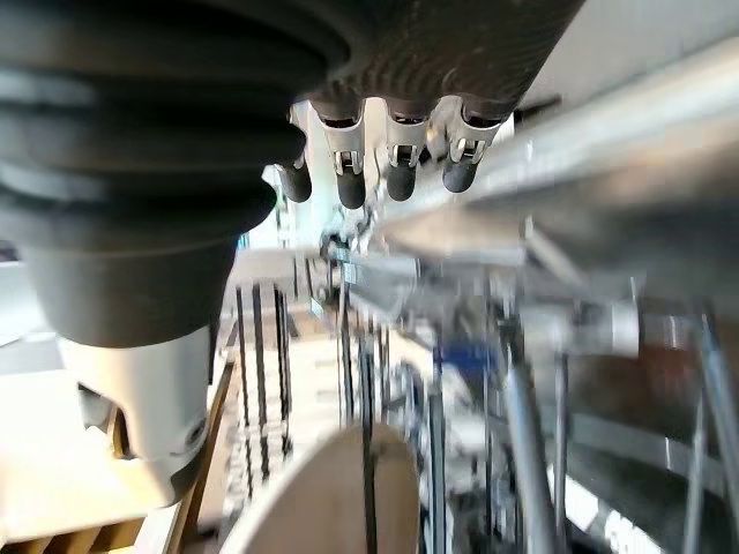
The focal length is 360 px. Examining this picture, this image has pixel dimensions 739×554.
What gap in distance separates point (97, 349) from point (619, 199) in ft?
0.70

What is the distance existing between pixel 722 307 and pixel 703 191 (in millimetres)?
51

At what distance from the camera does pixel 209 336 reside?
0.249 feet

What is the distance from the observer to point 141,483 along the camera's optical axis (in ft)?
0.32

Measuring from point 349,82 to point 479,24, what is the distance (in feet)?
0.07

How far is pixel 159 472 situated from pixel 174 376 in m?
0.04

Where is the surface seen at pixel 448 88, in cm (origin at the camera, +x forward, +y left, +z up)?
(7.5, -2.0, 4.2)

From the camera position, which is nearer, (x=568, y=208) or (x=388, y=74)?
(x=388, y=74)

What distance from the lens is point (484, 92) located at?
0.249ft

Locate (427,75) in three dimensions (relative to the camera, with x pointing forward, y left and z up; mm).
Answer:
(69, -14, 41)

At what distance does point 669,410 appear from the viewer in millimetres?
140

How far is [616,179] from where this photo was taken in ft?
0.60

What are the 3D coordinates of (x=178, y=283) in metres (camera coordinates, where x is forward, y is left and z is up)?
(0.060, 0.028, 0.002)

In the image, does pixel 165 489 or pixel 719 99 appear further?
pixel 719 99

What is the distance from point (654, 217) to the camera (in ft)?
0.53

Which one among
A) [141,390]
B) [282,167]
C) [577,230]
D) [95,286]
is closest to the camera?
[95,286]

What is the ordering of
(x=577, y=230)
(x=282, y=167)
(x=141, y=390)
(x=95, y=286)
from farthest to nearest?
(x=577, y=230) > (x=282, y=167) > (x=141, y=390) > (x=95, y=286)

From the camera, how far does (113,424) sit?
8.4 centimetres

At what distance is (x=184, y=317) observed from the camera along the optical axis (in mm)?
66

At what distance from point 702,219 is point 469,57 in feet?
0.47

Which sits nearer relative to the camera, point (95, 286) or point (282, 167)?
point (95, 286)

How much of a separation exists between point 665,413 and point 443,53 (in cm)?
15.8

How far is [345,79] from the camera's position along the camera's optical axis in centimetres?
6.5
